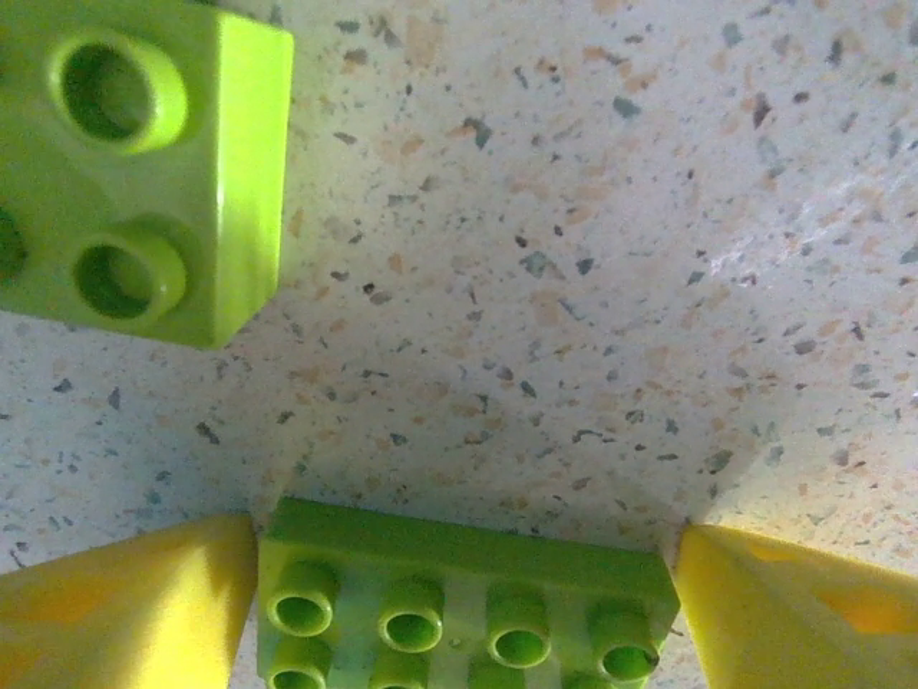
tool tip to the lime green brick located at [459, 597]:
0.4 in.
